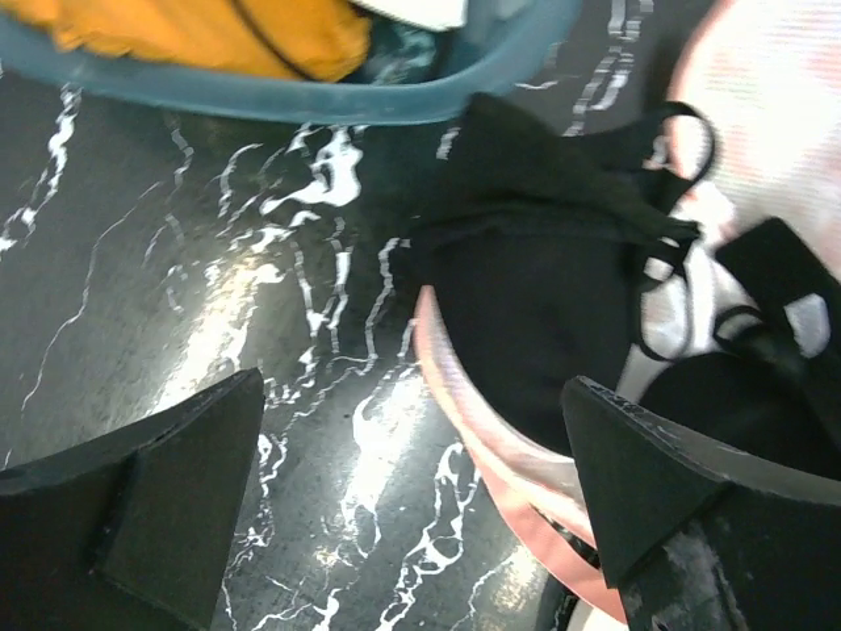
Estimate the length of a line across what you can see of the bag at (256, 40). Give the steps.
Real size ≈ 12.4 cm
Opposite edges: (54, 40), (368, 40)
Size in the image = 368 - 54 = 314 px
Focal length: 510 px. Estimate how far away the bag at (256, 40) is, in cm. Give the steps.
Distance from the camera = focal length · real size / size in the image = 510 · 12.4 / 314 = 20.1 cm
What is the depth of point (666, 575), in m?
0.083
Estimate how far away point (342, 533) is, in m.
0.280
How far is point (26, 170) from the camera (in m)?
0.242
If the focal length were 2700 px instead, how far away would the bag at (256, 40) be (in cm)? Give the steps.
Distance from the camera = focal length · real size / size in the image = 2700 · 12.4 / 314 = 106.6 cm
